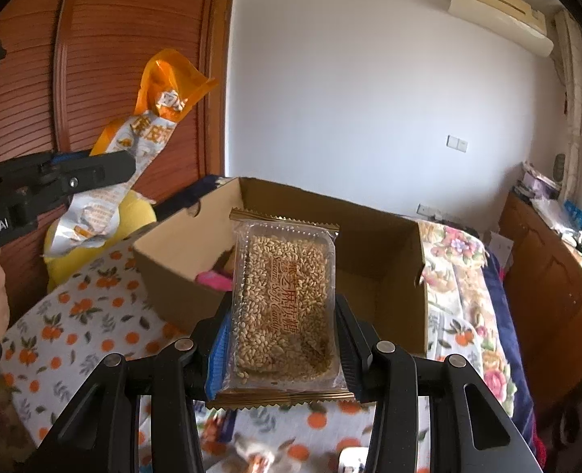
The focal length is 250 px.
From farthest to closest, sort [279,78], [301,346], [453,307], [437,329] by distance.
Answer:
[279,78] > [453,307] > [437,329] > [301,346]

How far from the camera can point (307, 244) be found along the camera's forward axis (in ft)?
0.399

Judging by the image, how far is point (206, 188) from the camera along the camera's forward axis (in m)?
1.111

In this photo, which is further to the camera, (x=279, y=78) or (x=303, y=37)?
(x=279, y=78)

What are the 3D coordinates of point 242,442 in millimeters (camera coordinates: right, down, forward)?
(-46, 203, 179)

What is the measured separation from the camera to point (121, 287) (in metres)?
0.326

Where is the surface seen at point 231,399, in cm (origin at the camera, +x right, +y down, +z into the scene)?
(-2.3, 6.4, 8.1)

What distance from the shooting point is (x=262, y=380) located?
8.4 centimetres

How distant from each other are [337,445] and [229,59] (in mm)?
2415

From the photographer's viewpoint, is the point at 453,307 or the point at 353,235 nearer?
the point at 353,235

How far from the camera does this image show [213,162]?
2054mm

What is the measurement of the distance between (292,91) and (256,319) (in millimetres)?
2019

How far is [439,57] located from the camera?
3.917 feet

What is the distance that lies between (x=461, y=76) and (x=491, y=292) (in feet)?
4.917

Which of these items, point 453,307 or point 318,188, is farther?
point 318,188

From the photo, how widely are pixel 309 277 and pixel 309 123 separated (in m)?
1.948

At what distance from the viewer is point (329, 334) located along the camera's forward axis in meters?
0.096

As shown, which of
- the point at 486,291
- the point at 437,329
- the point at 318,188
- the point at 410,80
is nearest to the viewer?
the point at 437,329

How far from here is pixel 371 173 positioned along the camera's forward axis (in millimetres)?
1851

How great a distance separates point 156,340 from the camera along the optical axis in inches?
10.42

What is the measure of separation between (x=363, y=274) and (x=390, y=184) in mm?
1644

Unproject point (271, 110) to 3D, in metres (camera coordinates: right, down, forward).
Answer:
(-0.152, -1.040, 1.876)

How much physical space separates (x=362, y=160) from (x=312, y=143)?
1.388ft
